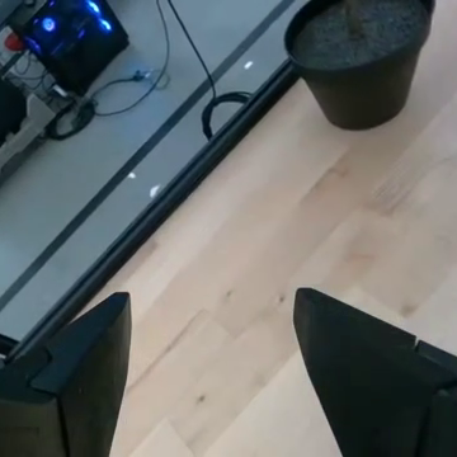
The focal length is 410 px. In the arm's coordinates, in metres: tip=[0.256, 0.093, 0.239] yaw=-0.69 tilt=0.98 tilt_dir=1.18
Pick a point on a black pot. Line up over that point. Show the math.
Black pot: at (361, 57)
Spot straight below the gripper: (322, 426)
Gap right in the image ≈ 0.095 m
Gap up in the image ≈ 0.275 m
Image right, in the arm's axes = (cos(yaw), sin(yaw)) = (cos(-0.69), sin(-0.69)) = (0.771, -0.637)
Image up, in the arm's axes = (-sin(yaw), cos(yaw)) = (0.637, 0.771)
Move = gap right × image right + gap up × image up = 0.095 × (0.771, -0.637) + 0.275 × (0.637, 0.771) = (0.248, 0.152) m
Goal = tip + move = (0.256, 0.093) + (0.248, 0.152) = (0.504, 0.245) m
Distance to move = √(0.248² + 0.152²) = 0.291 m
Lined up to begin with (within 0.02 m)? 0.291 ≥ 0.02, so no
